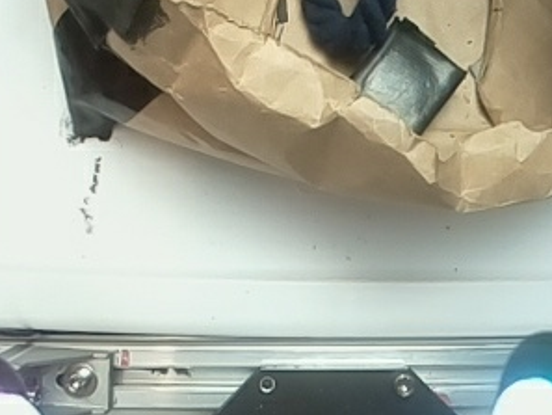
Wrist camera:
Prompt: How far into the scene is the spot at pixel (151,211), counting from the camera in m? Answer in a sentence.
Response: The spot at pixel (151,211) has a depth from the camera of 0.287 m.

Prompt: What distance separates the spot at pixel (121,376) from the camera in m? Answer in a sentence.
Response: The spot at pixel (121,376) appears at a camera distance of 0.298 m.

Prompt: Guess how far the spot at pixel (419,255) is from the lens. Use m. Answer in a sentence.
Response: From the lens, the spot at pixel (419,255) is about 0.290 m away.

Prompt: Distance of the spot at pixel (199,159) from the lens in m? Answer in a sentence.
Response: Judging by eye, the spot at pixel (199,159) is 0.288 m from the camera.

